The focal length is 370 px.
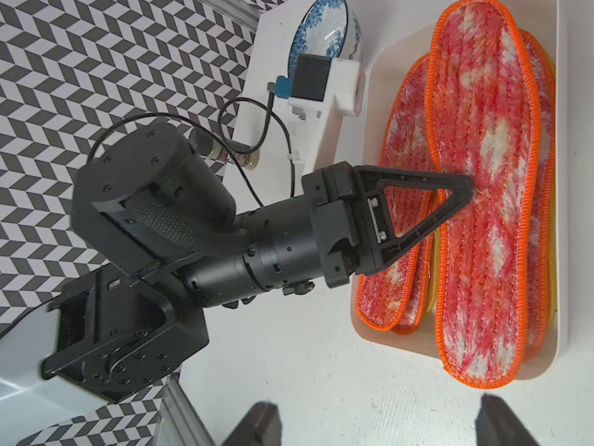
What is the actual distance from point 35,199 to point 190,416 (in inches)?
16.51

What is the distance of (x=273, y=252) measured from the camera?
243 mm

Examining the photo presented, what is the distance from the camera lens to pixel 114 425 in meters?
0.781

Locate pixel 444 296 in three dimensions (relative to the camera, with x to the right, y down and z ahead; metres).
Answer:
(0.110, 0.050, 0.257)

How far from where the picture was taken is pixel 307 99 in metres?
0.251

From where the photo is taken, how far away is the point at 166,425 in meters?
0.095

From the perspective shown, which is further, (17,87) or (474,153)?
(17,87)

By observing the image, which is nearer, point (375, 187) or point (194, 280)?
point (375, 187)

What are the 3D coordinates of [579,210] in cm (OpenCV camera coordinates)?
(19.4, -0.8, 22.5)

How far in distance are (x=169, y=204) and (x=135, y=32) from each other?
0.600m

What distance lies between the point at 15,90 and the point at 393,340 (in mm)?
658

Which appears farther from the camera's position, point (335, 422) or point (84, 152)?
point (84, 152)

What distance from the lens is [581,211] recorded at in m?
0.223

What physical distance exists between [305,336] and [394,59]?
1.015 feet

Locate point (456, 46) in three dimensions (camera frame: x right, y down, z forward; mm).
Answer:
(131, -134, 272)

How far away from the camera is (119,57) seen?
26.83 inches

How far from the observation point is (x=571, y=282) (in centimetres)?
22.4

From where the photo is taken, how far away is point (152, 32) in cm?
70.0

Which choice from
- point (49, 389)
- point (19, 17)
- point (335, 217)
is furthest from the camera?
point (19, 17)

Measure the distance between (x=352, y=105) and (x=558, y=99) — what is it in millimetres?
138

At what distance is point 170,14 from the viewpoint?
2.330 feet

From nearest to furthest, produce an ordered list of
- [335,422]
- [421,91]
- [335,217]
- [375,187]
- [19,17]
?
[335,217] → [375,187] → [421,91] → [335,422] → [19,17]

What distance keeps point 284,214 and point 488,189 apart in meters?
0.143
